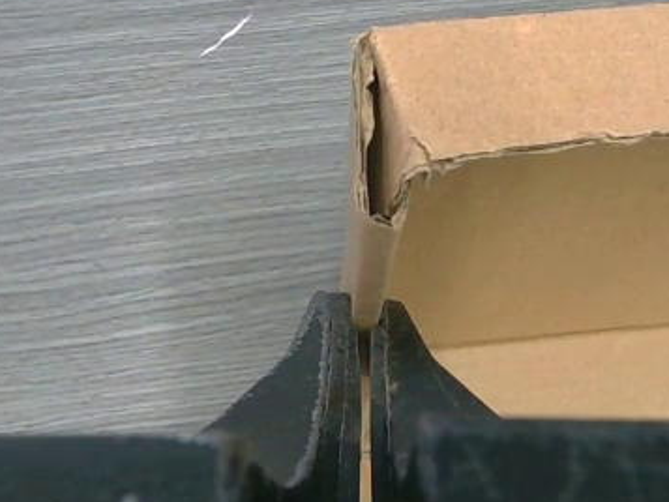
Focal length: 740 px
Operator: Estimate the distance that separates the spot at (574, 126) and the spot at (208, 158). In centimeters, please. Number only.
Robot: 17.1
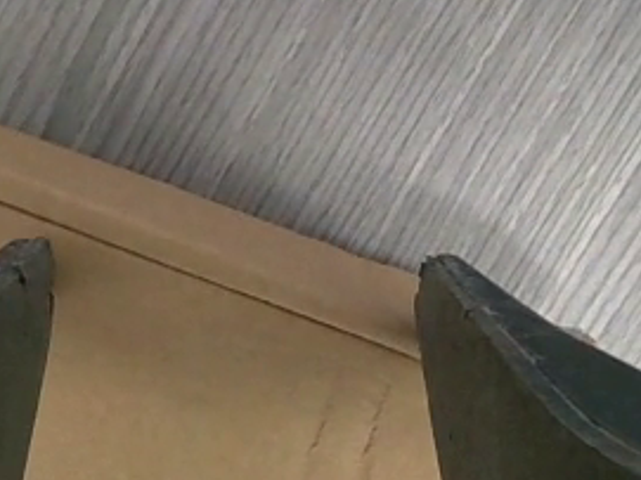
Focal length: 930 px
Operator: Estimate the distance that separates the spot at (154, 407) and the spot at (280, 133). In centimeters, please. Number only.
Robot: 6.9
